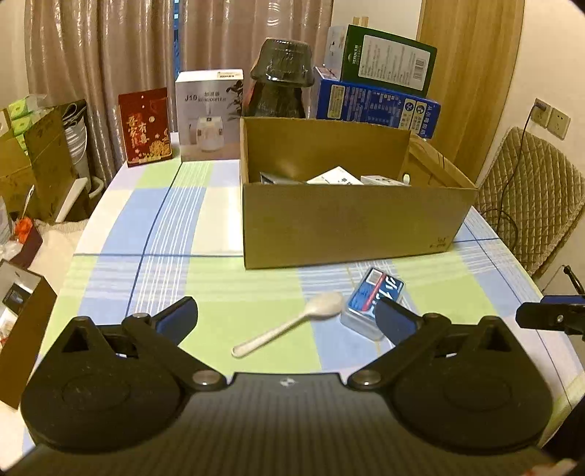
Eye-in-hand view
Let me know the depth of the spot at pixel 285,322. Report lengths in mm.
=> 292 millimetres
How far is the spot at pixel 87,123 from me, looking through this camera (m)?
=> 1.115 metres
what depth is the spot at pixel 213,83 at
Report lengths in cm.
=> 44.3 centimetres
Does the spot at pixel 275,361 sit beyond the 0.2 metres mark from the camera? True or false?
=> true
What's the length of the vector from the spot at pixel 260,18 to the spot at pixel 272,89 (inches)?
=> 40.9 inches
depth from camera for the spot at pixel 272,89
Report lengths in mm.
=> 472 millimetres
